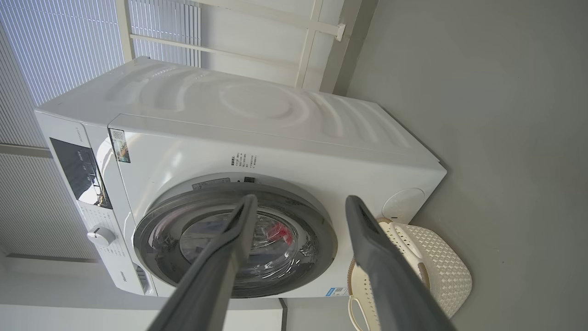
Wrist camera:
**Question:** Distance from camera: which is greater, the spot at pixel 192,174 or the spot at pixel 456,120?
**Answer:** spot at pixel 456,120

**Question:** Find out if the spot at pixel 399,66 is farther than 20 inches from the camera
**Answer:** Yes.

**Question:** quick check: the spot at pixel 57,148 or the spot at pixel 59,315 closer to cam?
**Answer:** spot at pixel 57,148

